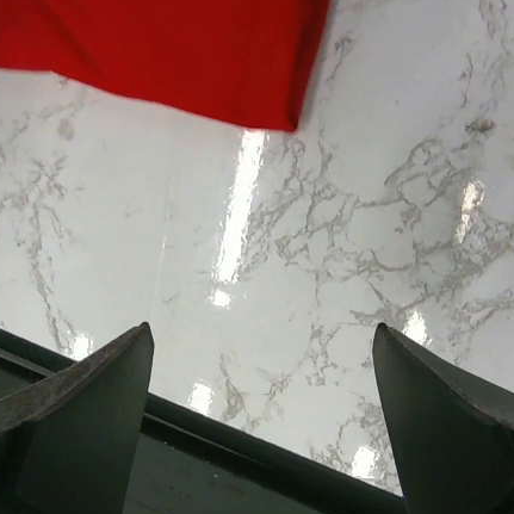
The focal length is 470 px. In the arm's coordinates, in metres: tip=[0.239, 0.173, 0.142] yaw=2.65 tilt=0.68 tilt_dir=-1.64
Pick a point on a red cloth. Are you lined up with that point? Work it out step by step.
Red cloth: at (220, 51)
Spot straight below the gripper: (334, 253)
Gap right in the picture ~ -0.062 m
Gap up in the picture ~ 0.109 m
Picture right, in the arm's axes = (cos(yaw), sin(yaw)) = (cos(2.65), sin(2.65)) = (-0.882, 0.472)
Picture up, in the arm's axes = (-sin(yaw), cos(yaw)) = (-0.472, -0.882)
Move = gap right * picture right + gap up * picture up = -0.062 * (-0.882, 0.472) + 0.109 * (-0.472, -0.882) = (0.003, -0.125) m
Target = tip + move = (0.239, 0.173) + (0.003, -0.125) = (0.242, 0.048) m
Length of the move = sqrt(0.003**2 + (-0.125)**2) = 0.125 m
Lined up (within 0.02 m)? 0.125 >= 0.02, so no
